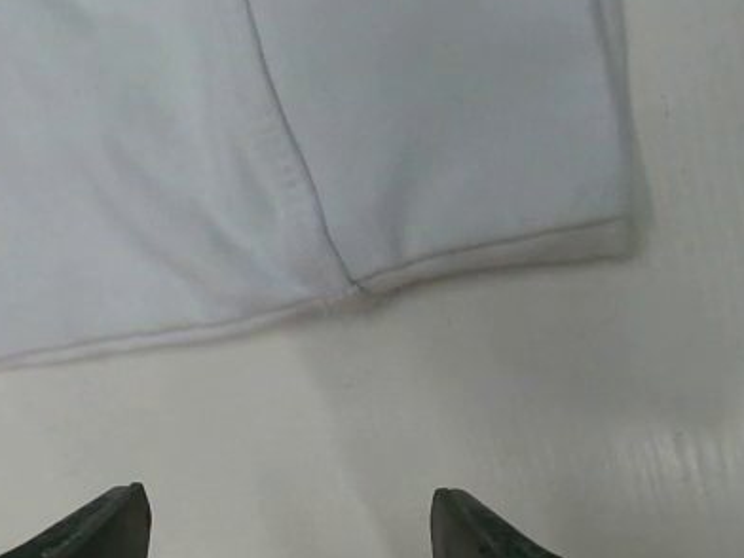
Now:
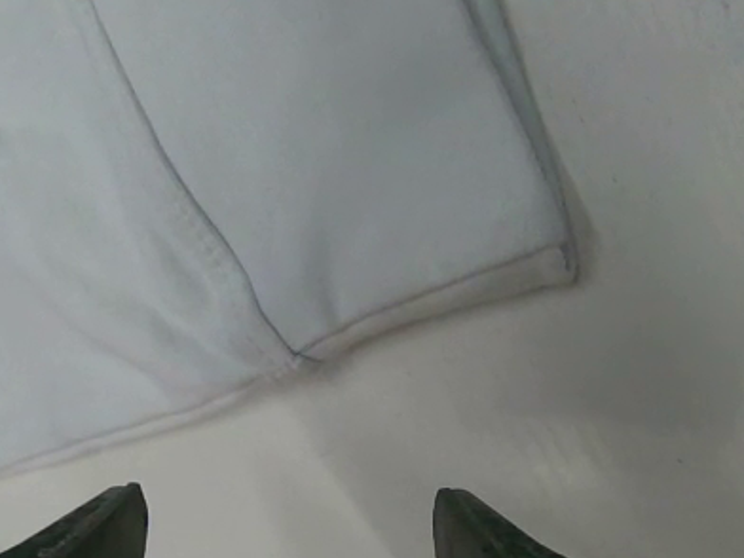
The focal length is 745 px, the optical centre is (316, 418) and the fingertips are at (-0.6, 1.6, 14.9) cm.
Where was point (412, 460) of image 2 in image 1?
[434, 406]
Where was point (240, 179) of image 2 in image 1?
[336, 105]
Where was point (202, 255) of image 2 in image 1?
[279, 172]
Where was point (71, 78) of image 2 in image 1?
out of view
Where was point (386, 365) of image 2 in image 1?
[429, 309]
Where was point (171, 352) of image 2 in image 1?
[222, 262]
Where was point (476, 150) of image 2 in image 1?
[571, 120]
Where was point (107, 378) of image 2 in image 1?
[144, 280]
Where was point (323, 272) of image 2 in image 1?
[399, 208]
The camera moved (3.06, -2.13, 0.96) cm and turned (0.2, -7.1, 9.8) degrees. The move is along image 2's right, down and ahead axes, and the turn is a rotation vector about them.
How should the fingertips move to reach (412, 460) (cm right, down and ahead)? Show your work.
Match in image 1: (434, 406)
Lens distortion: small
Without the rotation = (434, 406) rotated by (-0.2, 7.1, -9.8) degrees = (527, 380)
Shift in x = 527 - 412 = 115 px
Pixels from centre = 527 - 316 = 211 px
Depth = (focal length * move right - pixels from centre * move ahead) / shift = (745 * 3.06 - 211 * 0.96) / 115 = (2279.7 - 202.56) / 115 = 2077.14 / 115 = 18.1 cm
Right of the camera = (x - centre x) * depth / focal length = (412 - 316) * 18.1 / 745 = 2.3 cm
Down from the camera = (y - centre y) * depth / focal length = (460 - 418) * 18.1 / 745 = 1.0 cm
Offset = (right, down, depth) - fingertips = (2.3, 1.0, 18.1) - (-0.6, 1.6, 14.9) = (2.9, -0.6, 3.2) cm
Is that point where the fingertips would close? no
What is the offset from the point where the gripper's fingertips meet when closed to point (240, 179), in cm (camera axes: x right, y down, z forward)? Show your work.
Match in image 1: (336, 105)
Lens distortion: small
Without the rotation = (336, 105) rotated by (-0.2, 7.1, -9.8) degrees = (375, 99)
Shift in x = 375 - 240 = 135 px
Pixels from centre = 375 - 316 = 59 px
Depth = (focal length * move right - pixels from centre * move ahead) / shift = (745 * 3.06 - 59 * 0.96) / 135 = (2279.7 - 56.64) / 135 = 2223.06 / 135 = 16.5 cm
Right of the camera = (x - centre x) * depth / focal length = (240 - 316) * 16.5 / 745 = -1.7 cm
Down from the camera = (y - centre y) * depth / focal length = (179 - 418) * 16.5 / 745 = -5.3 cm
Offset = (right, down, depth) - fingertips = (-1.7, -5.3, 16.5) - (-0.6, 1.6, 14.9) = (-1.1, -6.9, 1.6) cm
Is that point where the fingertips would close? no
